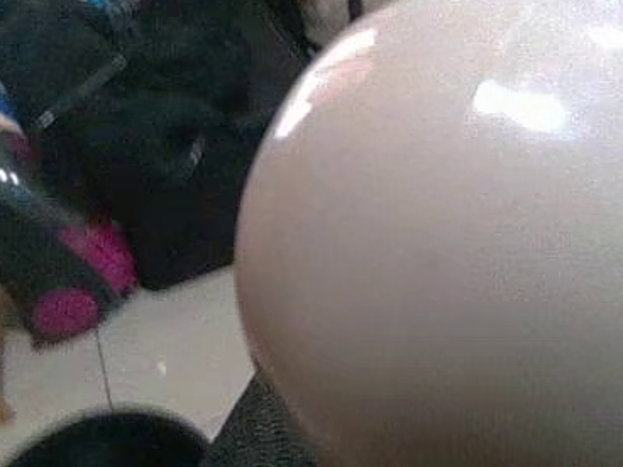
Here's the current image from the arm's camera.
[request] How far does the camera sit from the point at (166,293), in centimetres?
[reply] 107.0 centimetres
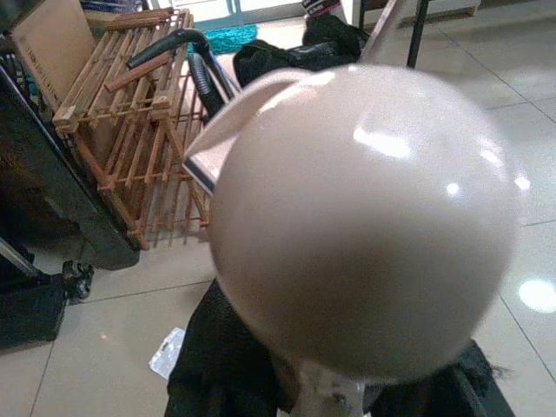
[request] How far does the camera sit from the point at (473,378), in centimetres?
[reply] 6.4 centimetres
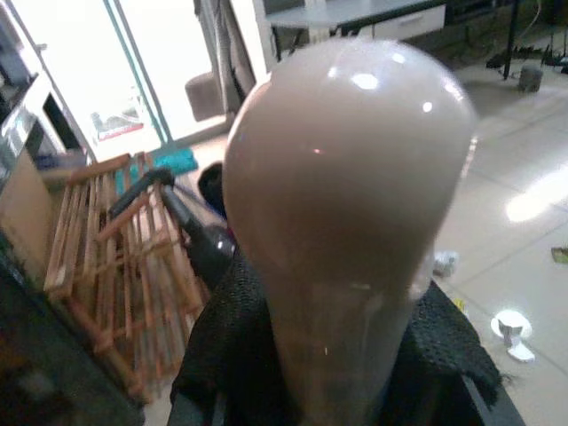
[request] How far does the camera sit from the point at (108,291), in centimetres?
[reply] 94.3 centimetres
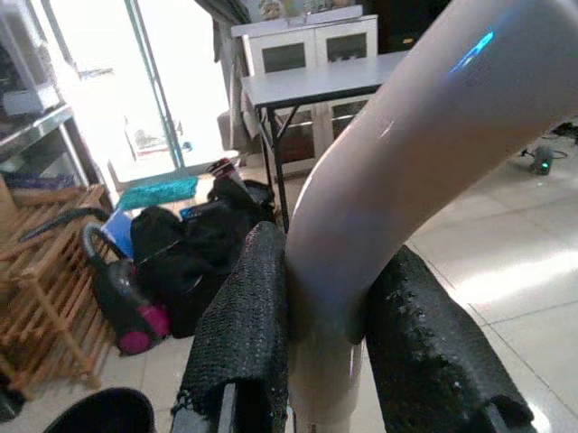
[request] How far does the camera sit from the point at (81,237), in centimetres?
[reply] 112.4 centimetres
